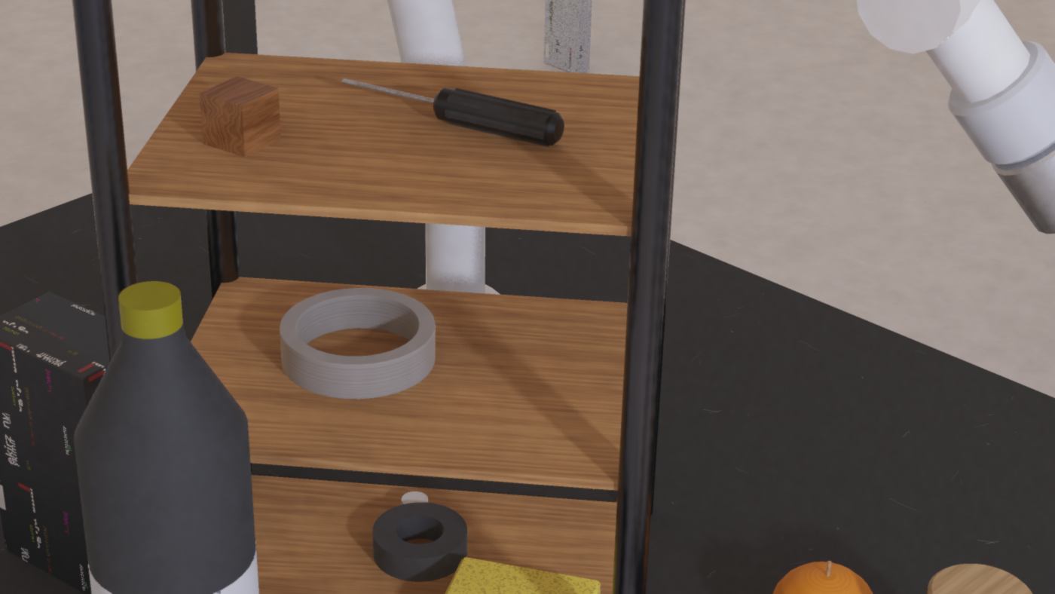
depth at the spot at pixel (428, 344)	112 centimetres
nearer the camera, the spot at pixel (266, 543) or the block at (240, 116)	The block at (240, 116)
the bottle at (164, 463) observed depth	91 centimetres
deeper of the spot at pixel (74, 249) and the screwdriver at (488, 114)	The spot at pixel (74, 249)
